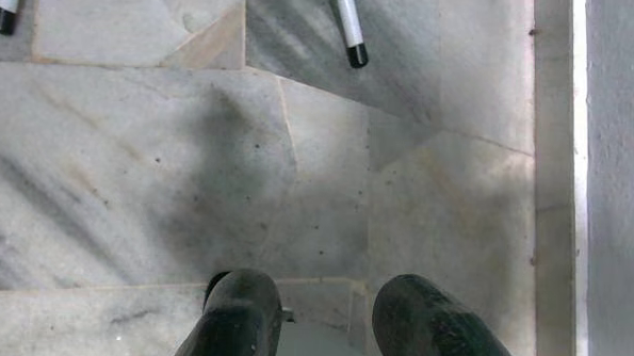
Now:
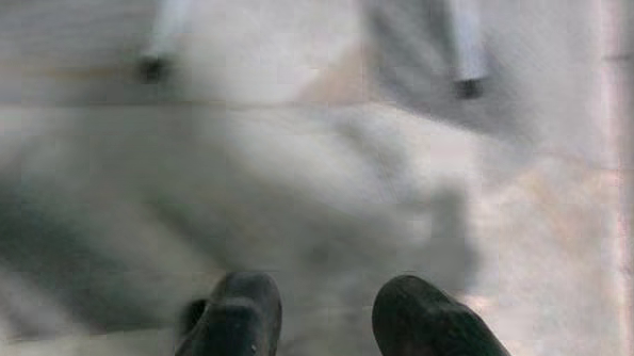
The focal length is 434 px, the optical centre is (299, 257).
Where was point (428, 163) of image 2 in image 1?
[310, 134]
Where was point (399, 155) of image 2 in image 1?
[276, 124]
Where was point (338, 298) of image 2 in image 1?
[198, 274]
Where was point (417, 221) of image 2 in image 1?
[293, 195]
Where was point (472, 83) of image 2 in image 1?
[360, 51]
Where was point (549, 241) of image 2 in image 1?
[444, 224]
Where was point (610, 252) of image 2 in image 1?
[513, 238]
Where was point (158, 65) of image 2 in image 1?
[14, 18]
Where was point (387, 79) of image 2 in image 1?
[268, 43]
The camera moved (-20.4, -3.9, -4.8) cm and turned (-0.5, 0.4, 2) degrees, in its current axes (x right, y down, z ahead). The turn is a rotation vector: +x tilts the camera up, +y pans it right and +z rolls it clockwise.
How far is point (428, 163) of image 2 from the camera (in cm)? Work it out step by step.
Match in image 1: (310, 134)
Lens distortion: small
Without the rotation = (310, 134) rotated by (0.5, -0.4, -2) degrees = (303, 130)
Disparity in x = 303 - 428 = -125 px
Pixels from centre = 303 - 299 = 4 px
Depth = (focal length × move right - pixels from centre × move ahead) / disparity = (434 × (-20.4) - 4 × (-4.8)) / (-125) = (-8853.6 - (-19.2)) / (-125) = -8834.4 / (-125) = 70.7 cm
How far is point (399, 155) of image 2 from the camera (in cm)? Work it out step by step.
Match in image 1: (276, 124)
Lens distortion: small
Without the rotation = (276, 124) rotated by (0.5, -0.4, -2) degrees = (268, 121)
Disparity in x = 268 - 399 = -131 px
Pixels from centre = 268 - 299 = -31 px
Depth = (focal length × move right - pixels from centre × move ahead) / disparity = (434 × (-20.4) - (-31) × (-4.8)) / (-131) = (-8853.6 - 148.8) / (-131) = -9002.4 / (-131) = 68.7 cm
